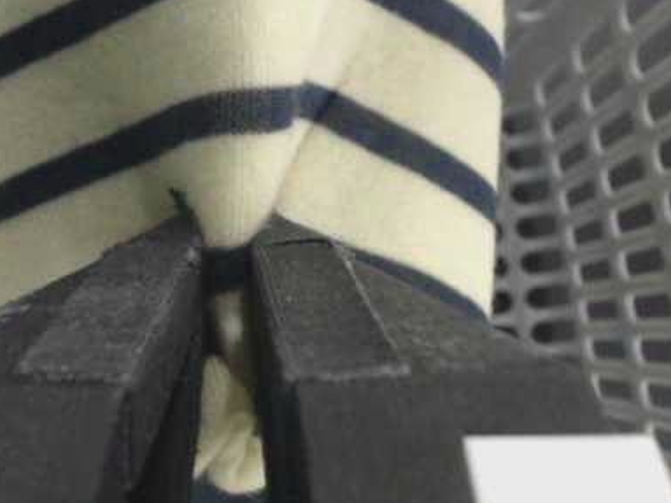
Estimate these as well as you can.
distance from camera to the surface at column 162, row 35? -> I'd estimate 158 mm.
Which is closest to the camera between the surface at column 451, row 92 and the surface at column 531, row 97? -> That would be the surface at column 451, row 92.
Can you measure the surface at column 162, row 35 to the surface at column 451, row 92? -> Straight line: 45 mm.
